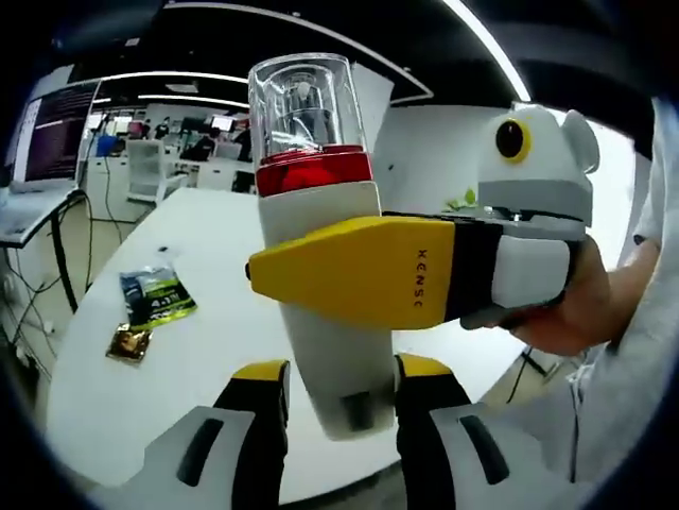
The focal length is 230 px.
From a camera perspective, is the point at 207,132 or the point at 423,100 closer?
the point at 423,100

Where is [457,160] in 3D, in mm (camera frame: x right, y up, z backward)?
(1512, 1238, -2513)

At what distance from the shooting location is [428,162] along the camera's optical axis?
2911mm

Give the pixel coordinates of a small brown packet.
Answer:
[129,342]

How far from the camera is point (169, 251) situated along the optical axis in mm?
376

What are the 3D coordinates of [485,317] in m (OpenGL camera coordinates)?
(0.047, -0.021, -0.062)

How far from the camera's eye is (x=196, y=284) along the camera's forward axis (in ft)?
1.075

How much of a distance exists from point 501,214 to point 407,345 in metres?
0.309

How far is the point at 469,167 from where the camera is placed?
93.45 inches

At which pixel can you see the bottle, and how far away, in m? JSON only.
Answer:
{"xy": [318, 213], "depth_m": 0.056}

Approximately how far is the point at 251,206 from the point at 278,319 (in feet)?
2.205

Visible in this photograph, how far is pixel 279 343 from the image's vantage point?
284 millimetres

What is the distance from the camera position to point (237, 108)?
13.553 feet

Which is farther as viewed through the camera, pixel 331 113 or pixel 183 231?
pixel 183 231

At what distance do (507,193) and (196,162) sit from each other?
8.277 feet

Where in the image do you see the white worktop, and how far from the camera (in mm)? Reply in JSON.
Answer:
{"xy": [202, 351], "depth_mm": 221}

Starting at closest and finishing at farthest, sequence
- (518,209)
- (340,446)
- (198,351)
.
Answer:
(518,209) < (340,446) < (198,351)

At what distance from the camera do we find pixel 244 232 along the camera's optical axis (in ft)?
1.962

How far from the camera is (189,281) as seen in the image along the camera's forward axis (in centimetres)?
32.7

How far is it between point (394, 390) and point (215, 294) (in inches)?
13.34
